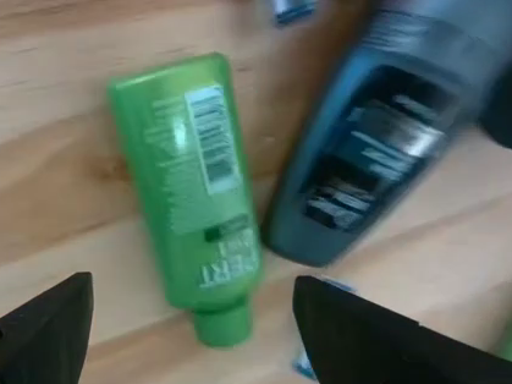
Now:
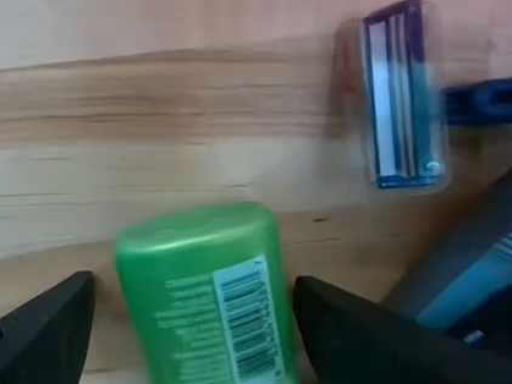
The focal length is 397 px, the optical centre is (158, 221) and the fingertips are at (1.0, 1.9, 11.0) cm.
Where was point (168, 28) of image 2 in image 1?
out of view
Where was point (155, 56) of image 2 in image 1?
out of view
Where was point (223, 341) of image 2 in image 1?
[195, 150]
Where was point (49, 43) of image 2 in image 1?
out of view
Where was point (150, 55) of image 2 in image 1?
out of view
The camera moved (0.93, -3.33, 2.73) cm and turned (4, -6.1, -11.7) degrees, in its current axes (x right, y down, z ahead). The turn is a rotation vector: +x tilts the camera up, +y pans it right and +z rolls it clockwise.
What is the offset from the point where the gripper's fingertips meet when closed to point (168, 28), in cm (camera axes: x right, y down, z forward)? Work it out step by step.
Same point in image 1: out of view, so can't triangulate
Depth ≈ 9.2 cm
Right of the camera = (x - centre x) * depth / focal length = (168 - 158) * 9.2 / 397 = 0.2 cm
Down from the camera = (y - centre y) * depth / focal length = (28 - 221) * 9.2 / 397 = -4.5 cm
From the fingertips = (right, down, depth) - fingertips = (0.2, -4.5, 9.2) - (1.0, 1.9, 11.0) = (-0.8, -6.4, -1.8) cm
If I closed now, would that point be between the fingertips? no
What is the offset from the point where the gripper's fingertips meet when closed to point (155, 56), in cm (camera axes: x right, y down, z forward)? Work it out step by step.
Same point in image 1: out of view, so can't triangulate
Depth ≈ 9.3 cm
Right of the camera = (x - centre x) * depth / focal length = (155 - 158) * 9.3 / 397 = -0.1 cm
Down from the camera = (y - centre y) * depth / focal length = (56 - 221) * 9.3 / 397 = -3.9 cm
From the fingertips = (right, down, depth) - fingertips = (-0.1, -3.9, 9.3) - (1.0, 1.9, 11.0) = (-1.1, -5.8, -1.7) cm
If I closed now, would that point be between the fingertips? no
